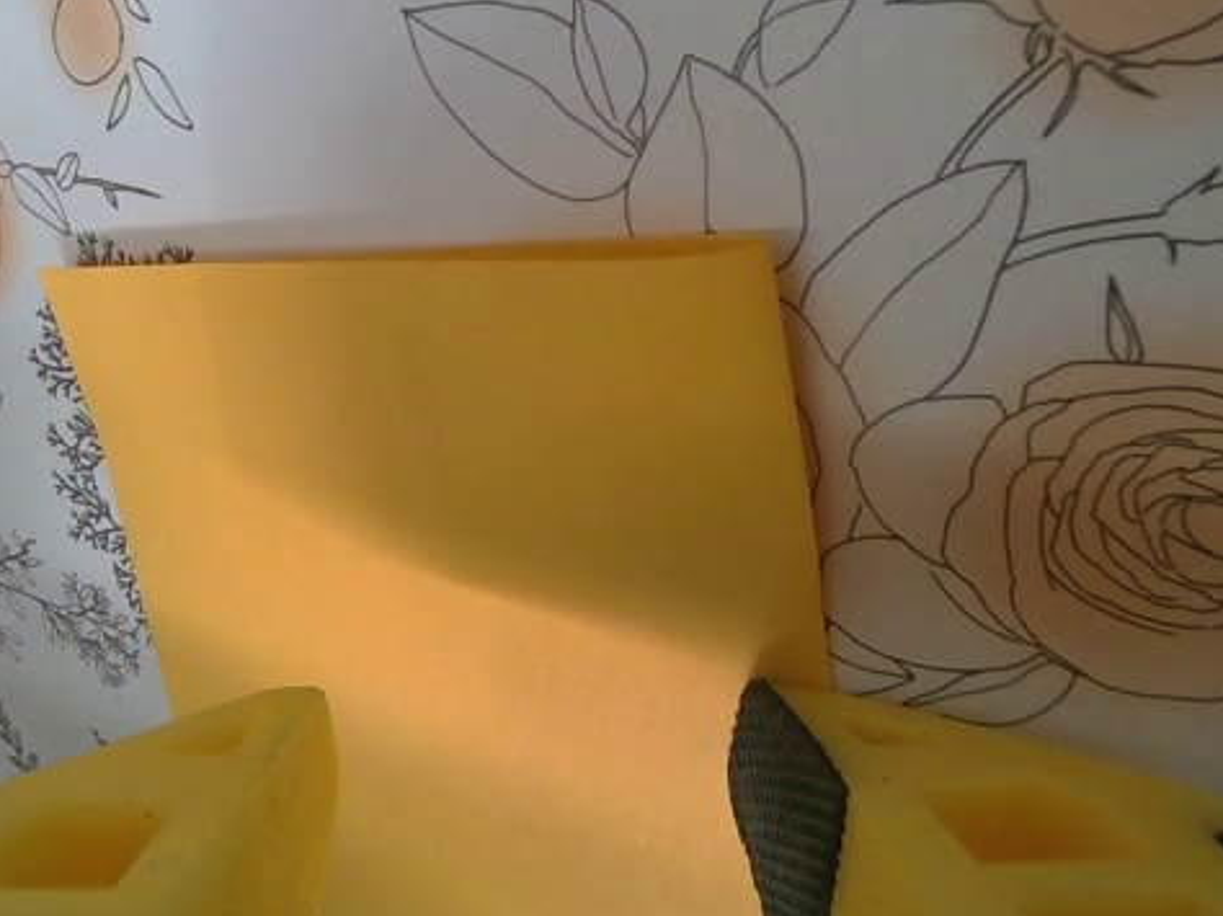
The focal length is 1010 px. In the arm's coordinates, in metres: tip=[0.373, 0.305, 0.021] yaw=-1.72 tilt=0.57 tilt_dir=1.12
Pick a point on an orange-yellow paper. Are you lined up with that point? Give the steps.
Orange-yellow paper: at (483, 491)
Spot straight below the gripper: (596, 677)
Gap right in the picture ≈ -0.013 m
Gap up in the picture ≈ 0.018 m
Picture right, in the arm's axes = (cos(yaw), sin(yaw)) = (cos(-1.72), sin(-1.72)) = (-0.149, -0.989)
Picture up, in the arm's axes = (-sin(yaw), cos(yaw)) = (0.989, -0.149)
Move = gap right * picture right + gap up * picture up = -0.013 * (-0.149, -0.989) + 0.018 * (0.989, -0.149) = (0.020, 0.010) m
Goal = tip + move = (0.373, 0.305) + (0.020, 0.010) = (0.393, 0.315) m
Length of the move = sqrt(0.020^2 + 0.010^2) = 0.022 m
Lined up (within 0.02 m)? 0.022 >= 0.02, so no
